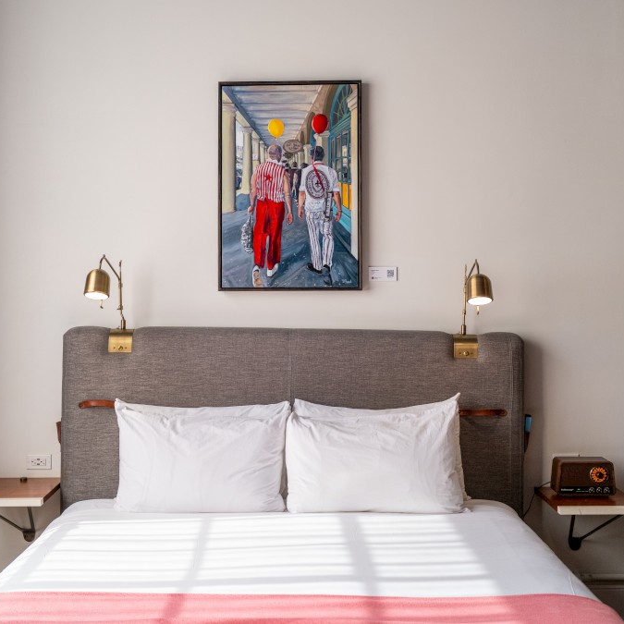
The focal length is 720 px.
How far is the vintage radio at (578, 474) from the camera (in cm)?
271.9
